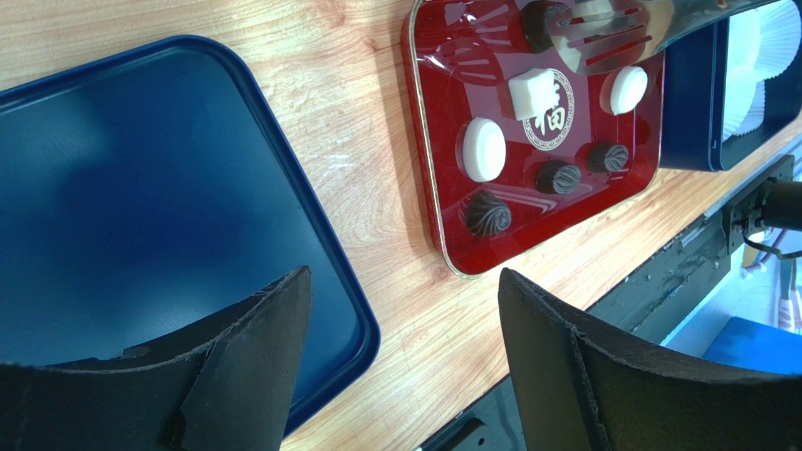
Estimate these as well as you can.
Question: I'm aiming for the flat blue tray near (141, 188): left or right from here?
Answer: Left

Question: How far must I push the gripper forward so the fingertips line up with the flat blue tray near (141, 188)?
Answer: About 3.6 cm

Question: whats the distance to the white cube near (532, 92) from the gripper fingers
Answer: About 16.8 cm

